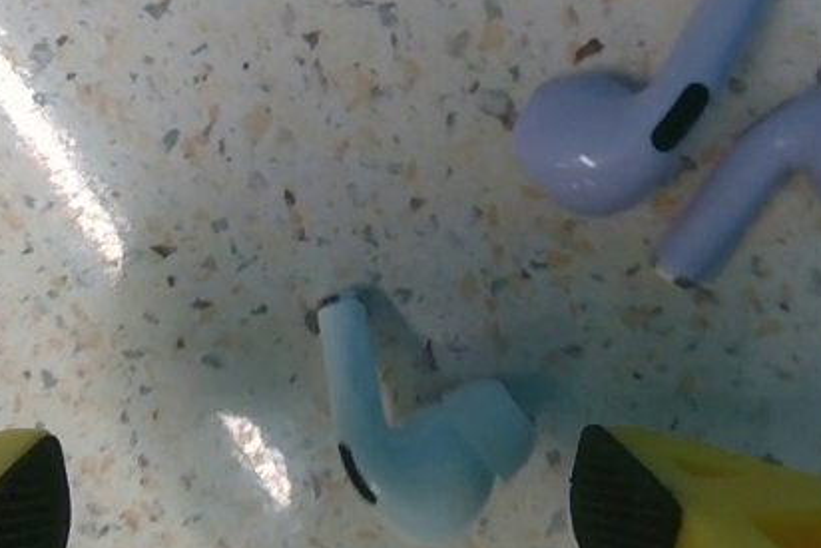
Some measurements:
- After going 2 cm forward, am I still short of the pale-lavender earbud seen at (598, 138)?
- no
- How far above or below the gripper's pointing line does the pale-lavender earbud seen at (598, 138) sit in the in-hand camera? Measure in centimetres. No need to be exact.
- Nudge it 4 cm up.
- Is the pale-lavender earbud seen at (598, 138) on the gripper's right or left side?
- Right.
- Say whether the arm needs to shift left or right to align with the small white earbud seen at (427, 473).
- Right, that's it.
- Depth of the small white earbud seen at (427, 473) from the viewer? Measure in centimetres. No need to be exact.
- Around 10 cm.
